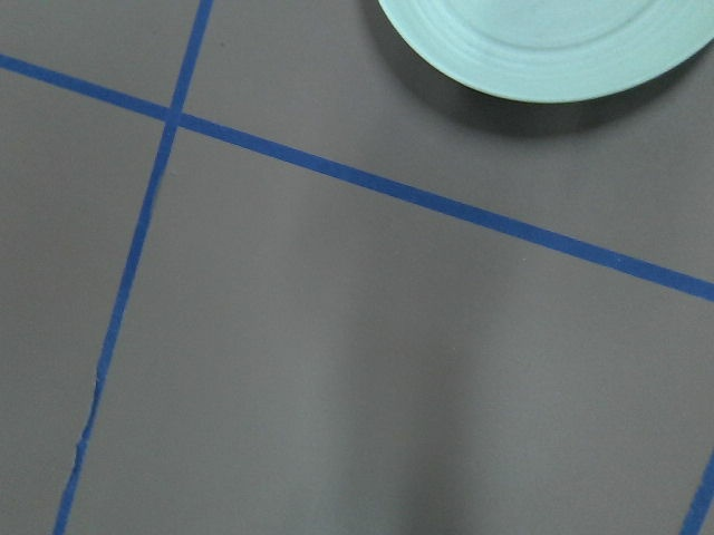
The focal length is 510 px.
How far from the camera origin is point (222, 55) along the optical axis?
1.174 feet

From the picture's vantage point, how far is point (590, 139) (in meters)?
0.31

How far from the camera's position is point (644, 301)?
0.31 meters

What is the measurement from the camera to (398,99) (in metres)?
0.33

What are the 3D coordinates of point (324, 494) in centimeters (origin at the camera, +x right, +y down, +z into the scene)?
(-2.3, 15.9, 35.8)

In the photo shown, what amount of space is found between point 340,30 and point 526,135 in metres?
0.14

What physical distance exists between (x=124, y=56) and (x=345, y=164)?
0.18 meters

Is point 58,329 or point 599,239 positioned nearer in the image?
point 599,239

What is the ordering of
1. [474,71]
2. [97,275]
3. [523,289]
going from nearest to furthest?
[474,71], [523,289], [97,275]

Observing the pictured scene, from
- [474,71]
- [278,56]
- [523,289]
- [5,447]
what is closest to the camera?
[474,71]

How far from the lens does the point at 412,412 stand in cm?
34.2

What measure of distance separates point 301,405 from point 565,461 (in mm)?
175

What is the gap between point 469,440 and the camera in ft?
1.10

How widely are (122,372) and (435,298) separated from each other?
24.1 centimetres

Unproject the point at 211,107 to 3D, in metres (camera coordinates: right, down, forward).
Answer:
(-0.103, -0.111, 0.362)

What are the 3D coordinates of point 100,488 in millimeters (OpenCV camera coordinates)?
(-198, 172, 396)

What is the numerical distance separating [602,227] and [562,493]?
16.9 centimetres

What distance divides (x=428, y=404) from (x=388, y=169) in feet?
0.51

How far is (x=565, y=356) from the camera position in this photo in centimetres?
32.1

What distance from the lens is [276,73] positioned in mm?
350

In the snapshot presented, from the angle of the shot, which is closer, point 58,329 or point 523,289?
point 523,289

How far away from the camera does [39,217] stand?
39.5cm

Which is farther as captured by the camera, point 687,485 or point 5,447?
point 5,447
